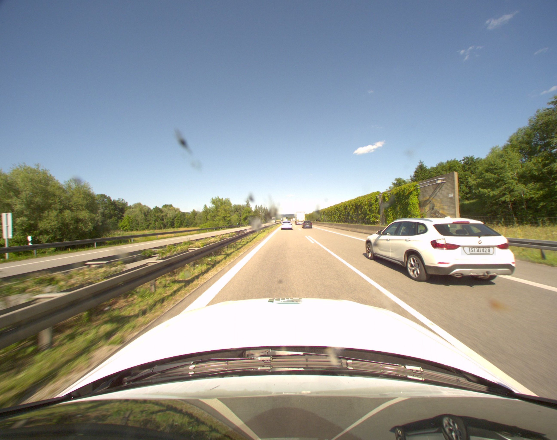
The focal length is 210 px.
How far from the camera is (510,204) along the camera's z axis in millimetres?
31627

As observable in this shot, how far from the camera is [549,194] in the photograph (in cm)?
2653

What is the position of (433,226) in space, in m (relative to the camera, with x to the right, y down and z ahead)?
(3.48, 0.19, 4.81)

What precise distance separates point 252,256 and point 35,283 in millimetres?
6248

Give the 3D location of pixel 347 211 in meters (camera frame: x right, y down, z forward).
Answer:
(10.96, -1.24, 35.07)

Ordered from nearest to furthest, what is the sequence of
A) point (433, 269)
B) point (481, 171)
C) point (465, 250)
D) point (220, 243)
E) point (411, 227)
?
point (465, 250) < point (433, 269) < point (411, 227) < point (220, 243) < point (481, 171)

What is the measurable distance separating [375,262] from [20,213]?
39.7 m

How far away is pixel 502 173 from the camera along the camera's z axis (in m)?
29.1

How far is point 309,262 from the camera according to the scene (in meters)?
7.21

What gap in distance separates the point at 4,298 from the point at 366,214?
28686 millimetres

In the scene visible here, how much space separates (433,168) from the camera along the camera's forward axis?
2228 inches

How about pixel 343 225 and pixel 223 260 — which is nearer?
pixel 223 260

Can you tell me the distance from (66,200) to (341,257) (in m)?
37.0

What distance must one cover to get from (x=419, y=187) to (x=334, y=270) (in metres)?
14.3

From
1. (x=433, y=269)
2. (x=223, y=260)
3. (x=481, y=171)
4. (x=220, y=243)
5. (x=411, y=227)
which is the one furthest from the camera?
(x=481, y=171)

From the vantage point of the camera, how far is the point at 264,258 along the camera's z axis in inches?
321

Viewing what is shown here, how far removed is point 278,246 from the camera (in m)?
11.6

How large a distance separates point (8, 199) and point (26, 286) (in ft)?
117

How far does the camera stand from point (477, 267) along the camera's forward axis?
361 cm

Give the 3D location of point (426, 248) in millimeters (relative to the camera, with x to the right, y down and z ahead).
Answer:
(3229, 648, 4663)

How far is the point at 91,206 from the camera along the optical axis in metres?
30.4

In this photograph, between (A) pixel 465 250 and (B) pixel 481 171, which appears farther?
(B) pixel 481 171

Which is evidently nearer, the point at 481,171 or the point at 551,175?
the point at 551,175
